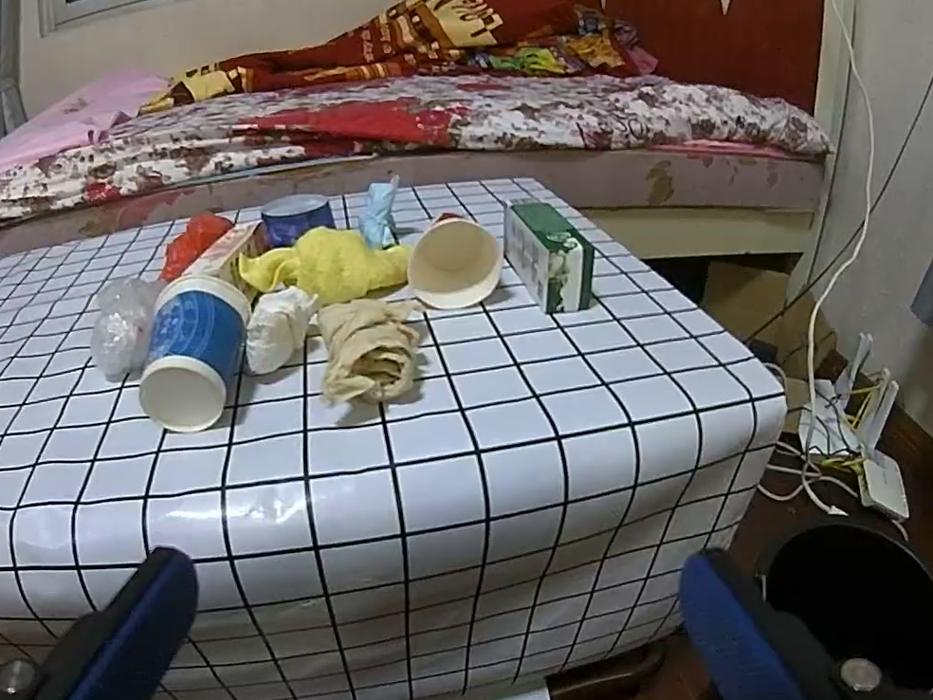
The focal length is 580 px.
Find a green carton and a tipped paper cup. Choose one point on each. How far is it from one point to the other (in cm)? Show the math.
Green carton: at (551, 256), depth ≈ 40.6 cm
Tipped paper cup: at (456, 263), depth ≈ 43.6 cm
Offset in the image plane ≈ 6.7 cm
Depth offset = 43.6 − 40.6 = 3.0 cm
Straight-line distance = √(offset in the image plane² + depth offset²) = √(6.7² + 3.0²) = 7.3 cm
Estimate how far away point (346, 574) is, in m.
0.300
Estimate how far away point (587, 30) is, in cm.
143.2
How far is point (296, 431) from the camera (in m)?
0.331
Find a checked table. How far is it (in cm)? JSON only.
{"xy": [356, 514], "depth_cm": 29.1}
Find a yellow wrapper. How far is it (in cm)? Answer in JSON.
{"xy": [338, 267], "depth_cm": 44.4}
